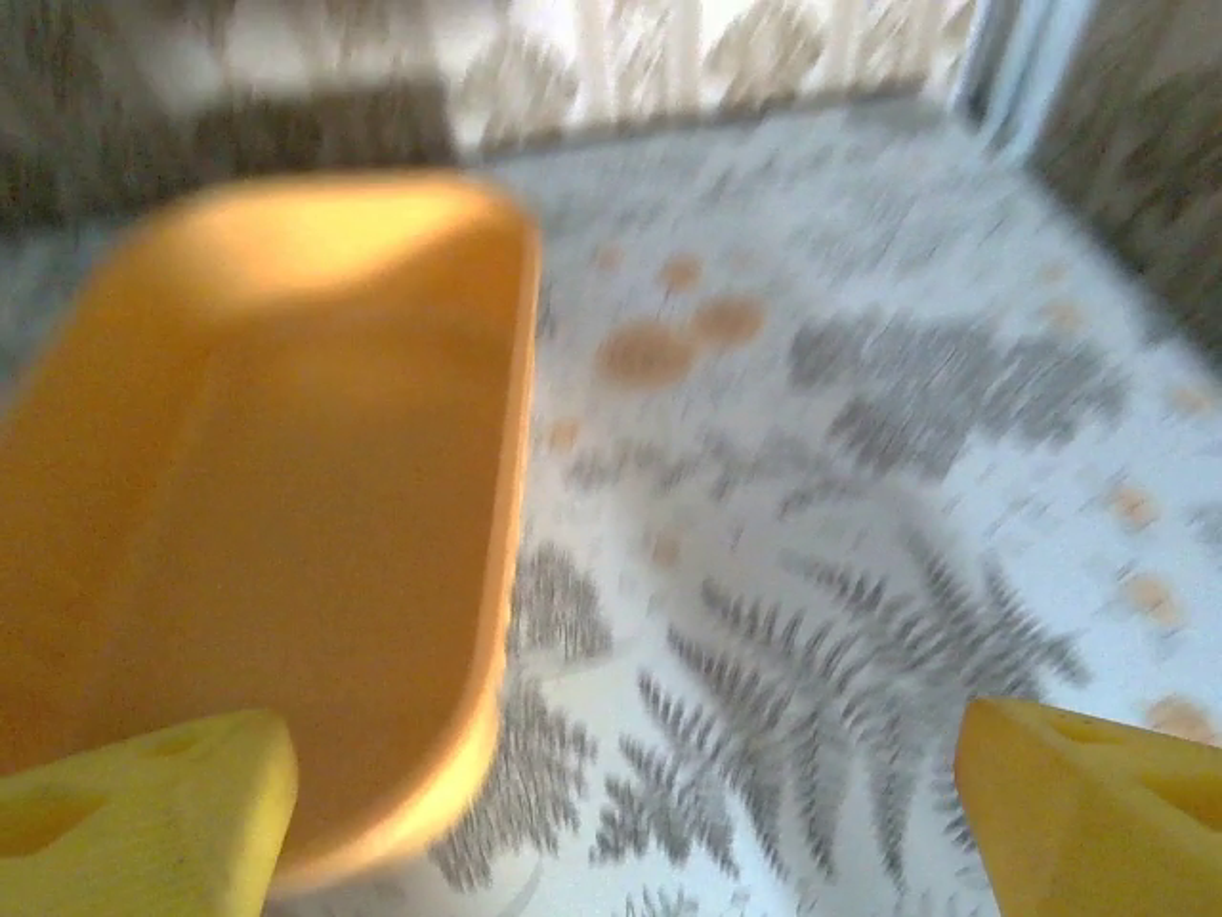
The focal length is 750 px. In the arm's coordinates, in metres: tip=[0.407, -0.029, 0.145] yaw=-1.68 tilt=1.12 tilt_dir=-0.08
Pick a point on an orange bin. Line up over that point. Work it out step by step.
Orange bin: at (264, 440)
Spot straight below the gripper: (657, 903)
Gap right in the picture ~ -0.149 m
Gap up in the picture ~ 0.162 m
Picture right, in the arm's axes = (cos(yaw), sin(yaw)) = (cos(-1.68), sin(-1.68)) = (-0.109, -0.994)
Picture up, in the arm's axes = (-sin(yaw), cos(yaw)) = (0.994, -0.109)
Move = gap right * picture right + gap up * picture up = -0.149 * (-0.109, -0.994) + 0.162 * (0.994, -0.109) = (0.177, 0.130) m
Target = tip + move = (0.407, -0.029) + (0.177, 0.130) = (0.584, 0.101) m
Length of the move = sqrt(0.177**2 + 0.130**2) = 0.220 m
Lined up before the move (within 0.02 m)? 0.220 >= 0.02, so no
